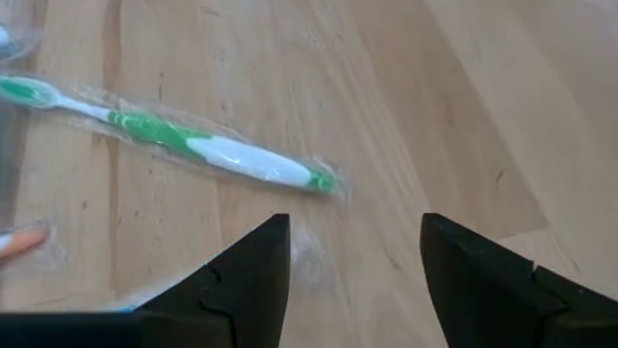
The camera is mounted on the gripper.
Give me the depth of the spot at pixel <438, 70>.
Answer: 22.5 centimetres
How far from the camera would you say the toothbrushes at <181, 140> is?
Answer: 20.0 centimetres
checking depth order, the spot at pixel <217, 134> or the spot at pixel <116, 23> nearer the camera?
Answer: the spot at pixel <217, 134>
